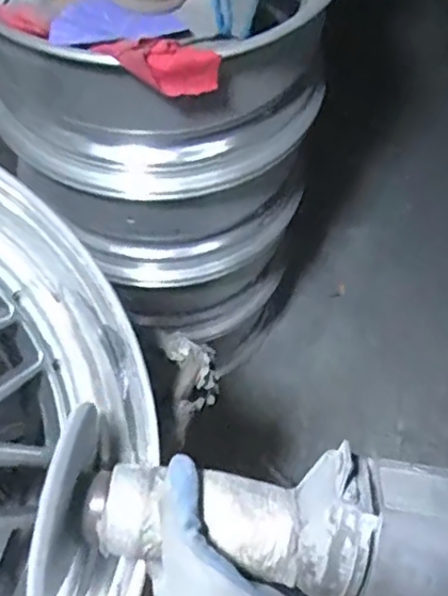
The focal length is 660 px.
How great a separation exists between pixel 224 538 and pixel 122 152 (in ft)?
1.736

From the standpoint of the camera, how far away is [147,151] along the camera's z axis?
0.833 m

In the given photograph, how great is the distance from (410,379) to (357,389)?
12.1 cm

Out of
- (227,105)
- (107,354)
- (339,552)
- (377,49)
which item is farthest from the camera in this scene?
(377,49)

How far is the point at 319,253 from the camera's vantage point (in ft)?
4.937

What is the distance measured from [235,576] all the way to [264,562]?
1.74 inches

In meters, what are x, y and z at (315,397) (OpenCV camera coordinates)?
(0.187, 0.202, 1.371)

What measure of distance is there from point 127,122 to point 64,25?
0.145m

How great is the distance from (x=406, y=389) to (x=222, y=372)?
392 millimetres

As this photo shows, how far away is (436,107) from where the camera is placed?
183.8 centimetres

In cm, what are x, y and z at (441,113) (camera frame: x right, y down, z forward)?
(61.7, -52.4, 184.2)

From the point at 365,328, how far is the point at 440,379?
0.612 feet

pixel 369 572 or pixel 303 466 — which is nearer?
pixel 369 572

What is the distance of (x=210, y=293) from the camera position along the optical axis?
116.1 cm

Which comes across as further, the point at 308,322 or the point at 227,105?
the point at 308,322

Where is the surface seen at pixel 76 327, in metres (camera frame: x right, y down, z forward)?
(-0.123, 0.025, 0.559)

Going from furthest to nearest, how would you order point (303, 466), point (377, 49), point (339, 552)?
point (377, 49)
point (303, 466)
point (339, 552)

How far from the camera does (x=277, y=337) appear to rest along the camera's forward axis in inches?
55.58

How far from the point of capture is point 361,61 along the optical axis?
5.907 feet

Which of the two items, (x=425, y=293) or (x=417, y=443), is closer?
(x=417, y=443)

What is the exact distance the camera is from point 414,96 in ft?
6.046

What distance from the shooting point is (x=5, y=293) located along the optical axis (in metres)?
0.549

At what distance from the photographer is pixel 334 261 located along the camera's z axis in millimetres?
1509
